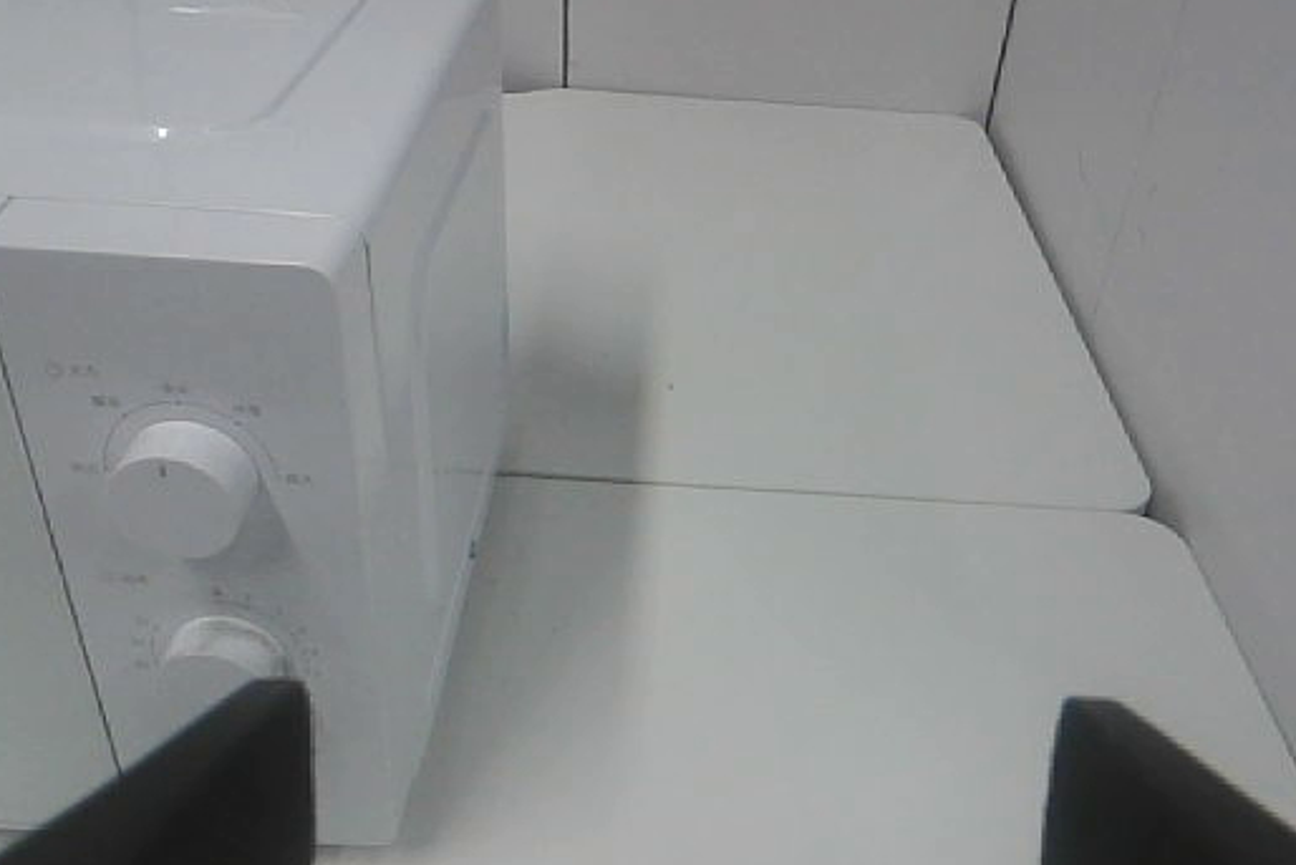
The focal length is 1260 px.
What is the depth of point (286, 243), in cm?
32.4
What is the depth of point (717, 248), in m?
0.87
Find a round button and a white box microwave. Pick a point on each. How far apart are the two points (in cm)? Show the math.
Round button: pixel (185, 482), depth ≈ 33.6 cm
White box microwave: pixel (197, 319), depth ≈ 32.5 cm
Gap across the image ≈ 4.3 cm
Depth gap = 33.6 − 32.5 = 1.1 cm
Total distance = √(gap across the image² + depth gap²) = √(4.3² + 1.1²) = 4.4 cm
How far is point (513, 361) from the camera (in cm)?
74.3
